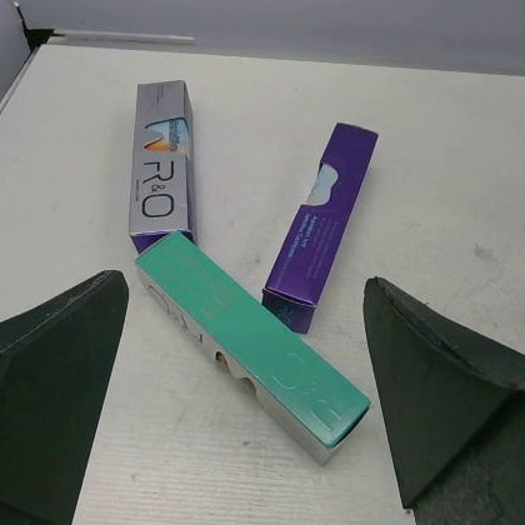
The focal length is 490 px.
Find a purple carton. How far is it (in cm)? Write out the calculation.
Pixel: (300, 274)
Opposite edges: (296, 217), (341, 234)
Span in pixels = sqrt((341 - 296)**2 + (234 - 217)**2) = 48 px
Real span ~ 3.7 cm
Depth = focal length * real span / span in pixels = 490 * 3.7 / 48 = 37.8 cm
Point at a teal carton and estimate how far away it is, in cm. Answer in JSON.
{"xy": [316, 405], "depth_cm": 29.3}
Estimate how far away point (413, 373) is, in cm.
10.2
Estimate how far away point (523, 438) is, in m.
0.060
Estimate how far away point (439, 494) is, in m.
0.087
